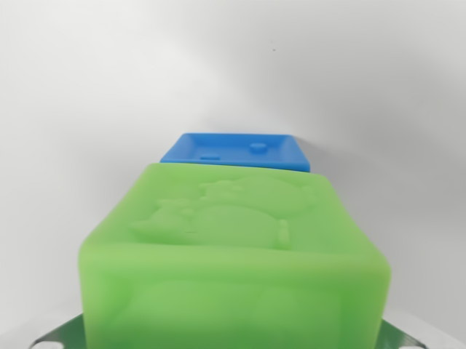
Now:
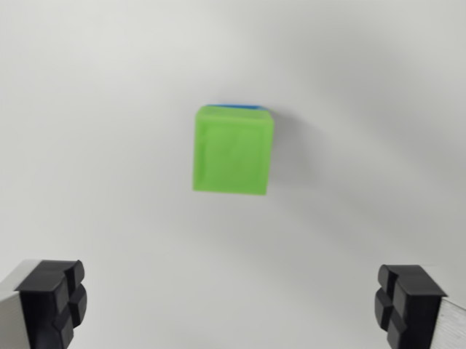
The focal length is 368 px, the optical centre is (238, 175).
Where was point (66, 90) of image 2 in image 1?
out of view
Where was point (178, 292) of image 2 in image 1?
out of view
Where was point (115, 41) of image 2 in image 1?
out of view
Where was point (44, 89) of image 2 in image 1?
out of view
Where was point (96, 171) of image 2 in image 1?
out of view
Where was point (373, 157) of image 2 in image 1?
out of view
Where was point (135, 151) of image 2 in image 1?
[47, 223]
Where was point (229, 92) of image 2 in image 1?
[229, 111]
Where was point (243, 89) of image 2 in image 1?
[256, 105]
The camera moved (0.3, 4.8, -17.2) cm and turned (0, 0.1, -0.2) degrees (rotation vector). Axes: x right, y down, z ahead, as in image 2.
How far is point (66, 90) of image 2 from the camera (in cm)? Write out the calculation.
In image 1: out of view, so can't triangulate
Estimated depth ≈ 34.4 cm
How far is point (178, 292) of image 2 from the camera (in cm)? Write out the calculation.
In image 1: out of view, so can't triangulate
Estimated depth ≈ 40.4 cm
